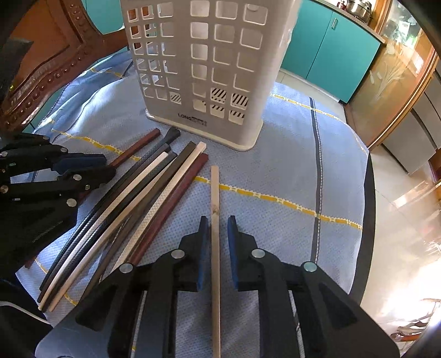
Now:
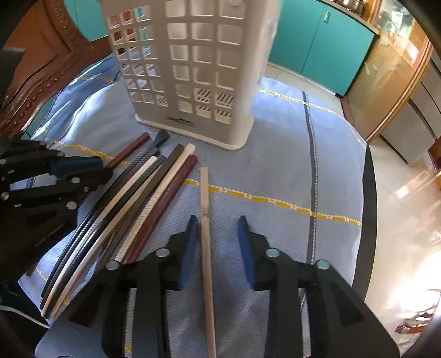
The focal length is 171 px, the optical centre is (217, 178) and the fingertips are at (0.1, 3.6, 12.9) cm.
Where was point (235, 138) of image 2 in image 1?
[246, 139]
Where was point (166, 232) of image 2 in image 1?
[175, 228]
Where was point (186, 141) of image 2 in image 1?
[197, 139]
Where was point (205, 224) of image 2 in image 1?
[215, 221]
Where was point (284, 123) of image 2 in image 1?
[292, 127]
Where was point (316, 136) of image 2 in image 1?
[321, 141]
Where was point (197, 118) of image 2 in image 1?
[210, 117]
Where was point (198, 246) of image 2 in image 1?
[208, 245]
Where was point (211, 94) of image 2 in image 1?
[226, 94]
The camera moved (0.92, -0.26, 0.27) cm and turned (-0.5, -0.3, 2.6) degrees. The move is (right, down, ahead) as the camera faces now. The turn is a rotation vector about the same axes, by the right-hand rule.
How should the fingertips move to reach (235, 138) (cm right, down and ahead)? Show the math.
In image 1: (246, 139)
Lens distortion: small
Without the rotation = (246, 139) rotated by (0.5, 0.3, -2.6) degrees = (245, 136)
Shift in x = 245 − 235 = 10 px
Pixels from centre = 245 − 217 = 28 px
Depth = (focal length × move right − pixels from centre × move ahead) / shift = (171 × 0.92 − 28 × 0.27) / 10 = (157.32 − 7.56) / 10 = 149.76 / 10 = 15.0 cm
Right of the camera = (x − centre x) × depth / focal length = (235 − 217) × 15.0 / 171 = 1.6 cm
Down from the camera = (y − centre y) × depth / focal length = (138 − 178) × 15.0 / 171 = -3.5 cm
Offset = (right, down, depth) − fingertips = (1.6, -3.5, 15.0) − (0.1, 3.6, 12.9) = (1.5, -7.1, 2.1) cm
Is that point where the fingertips would close? no
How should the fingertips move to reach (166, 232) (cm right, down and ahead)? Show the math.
In image 1: (175, 228)
Lens distortion: too large to triangulate
Depth by eye ≈ 11.9 cm
Right of the camera ≈ -3.8 cm
Down from the camera ≈ 4.0 cm
Offset = (right, down, depth) − fingertips = (-3.8, 4.0, 11.9) − (0.1, 3.6, 12.9) = (-3.9, 0.4, -1.0) cm
Is that point where the fingertips would close? maybe
